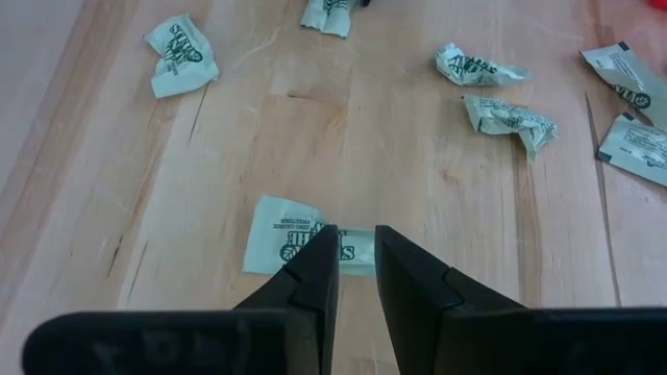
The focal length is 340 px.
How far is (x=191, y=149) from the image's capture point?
0.565 feet

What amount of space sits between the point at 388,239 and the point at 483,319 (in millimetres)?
49

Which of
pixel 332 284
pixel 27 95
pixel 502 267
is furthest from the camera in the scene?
pixel 27 95

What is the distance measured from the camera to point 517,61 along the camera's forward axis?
0.638 ft

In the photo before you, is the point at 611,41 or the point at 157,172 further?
the point at 611,41

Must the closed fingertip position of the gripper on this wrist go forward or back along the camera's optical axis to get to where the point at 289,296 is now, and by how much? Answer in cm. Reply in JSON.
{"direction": "back", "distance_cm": 4.6}

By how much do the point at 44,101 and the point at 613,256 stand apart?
0.975 feet

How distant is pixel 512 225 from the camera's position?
0.162 m

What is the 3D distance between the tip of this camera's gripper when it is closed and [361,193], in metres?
0.059

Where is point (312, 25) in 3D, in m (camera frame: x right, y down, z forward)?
(-0.011, -0.094, 0.199)

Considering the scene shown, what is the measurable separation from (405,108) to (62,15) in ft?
0.687

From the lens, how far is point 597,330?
0.036 meters

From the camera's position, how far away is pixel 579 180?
0.558 feet

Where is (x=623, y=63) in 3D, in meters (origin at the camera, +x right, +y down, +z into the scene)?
(0.165, -0.069, 0.189)

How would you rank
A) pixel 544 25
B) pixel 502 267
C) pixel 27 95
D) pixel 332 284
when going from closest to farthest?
pixel 332 284 < pixel 502 267 < pixel 27 95 < pixel 544 25

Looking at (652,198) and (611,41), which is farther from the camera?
(611,41)

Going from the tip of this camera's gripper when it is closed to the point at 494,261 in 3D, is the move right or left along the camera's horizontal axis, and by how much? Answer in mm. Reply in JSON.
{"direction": "right", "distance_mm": 65}

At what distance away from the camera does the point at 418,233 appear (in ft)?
0.524

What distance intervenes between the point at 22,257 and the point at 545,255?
240 millimetres

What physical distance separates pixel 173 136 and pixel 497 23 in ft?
0.650

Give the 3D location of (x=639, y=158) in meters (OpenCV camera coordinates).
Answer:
(0.157, -0.014, 0.171)

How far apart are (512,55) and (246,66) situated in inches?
6.02

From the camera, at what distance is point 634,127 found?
178 mm

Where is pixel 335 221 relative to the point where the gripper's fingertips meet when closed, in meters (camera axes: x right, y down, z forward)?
(-0.009, -0.002, 0.052)

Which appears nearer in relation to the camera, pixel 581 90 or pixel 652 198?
pixel 652 198

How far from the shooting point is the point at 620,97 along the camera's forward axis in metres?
0.187

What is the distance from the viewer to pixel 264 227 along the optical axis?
0.509 feet
